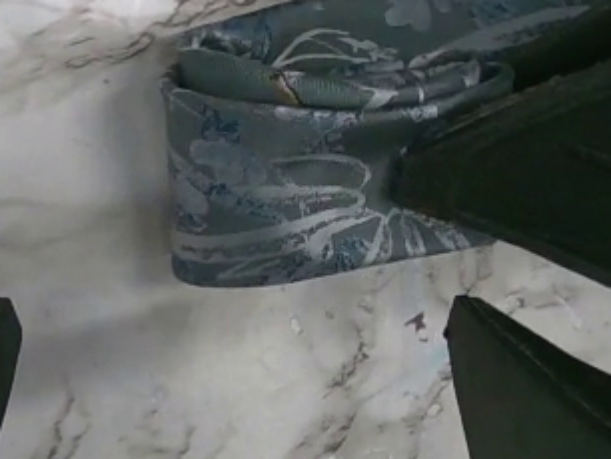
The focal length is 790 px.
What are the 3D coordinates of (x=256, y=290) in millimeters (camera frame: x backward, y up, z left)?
(-200, -15, 13)

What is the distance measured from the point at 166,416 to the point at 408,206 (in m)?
0.081

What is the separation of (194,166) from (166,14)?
42 mm

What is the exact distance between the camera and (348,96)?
0.159m

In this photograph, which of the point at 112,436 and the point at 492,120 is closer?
the point at 492,120

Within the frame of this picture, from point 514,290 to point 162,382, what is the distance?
11.0 cm

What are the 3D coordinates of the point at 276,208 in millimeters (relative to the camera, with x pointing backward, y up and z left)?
(-166, 4, 6)

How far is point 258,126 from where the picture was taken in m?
0.156

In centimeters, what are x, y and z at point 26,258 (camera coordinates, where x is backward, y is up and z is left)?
(-17.3, -0.6, 6.3)

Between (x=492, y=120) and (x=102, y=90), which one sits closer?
(x=492, y=120)

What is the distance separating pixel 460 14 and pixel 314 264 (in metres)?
0.075

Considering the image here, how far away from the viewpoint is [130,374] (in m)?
0.189

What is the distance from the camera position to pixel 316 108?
158 mm

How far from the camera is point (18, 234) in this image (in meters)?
0.172

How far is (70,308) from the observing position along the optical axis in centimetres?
18.0

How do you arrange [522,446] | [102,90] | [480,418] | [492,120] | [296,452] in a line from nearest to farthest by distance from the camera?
[522,446]
[480,418]
[492,120]
[102,90]
[296,452]

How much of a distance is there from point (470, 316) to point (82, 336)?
93 mm

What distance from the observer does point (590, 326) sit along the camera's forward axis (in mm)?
255

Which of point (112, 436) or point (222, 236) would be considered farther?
point (112, 436)

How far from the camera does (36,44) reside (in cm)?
16.7

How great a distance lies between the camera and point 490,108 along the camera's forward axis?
161 mm

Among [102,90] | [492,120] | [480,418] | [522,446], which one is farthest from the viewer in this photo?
[102,90]

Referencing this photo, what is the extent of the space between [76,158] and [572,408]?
12.2cm
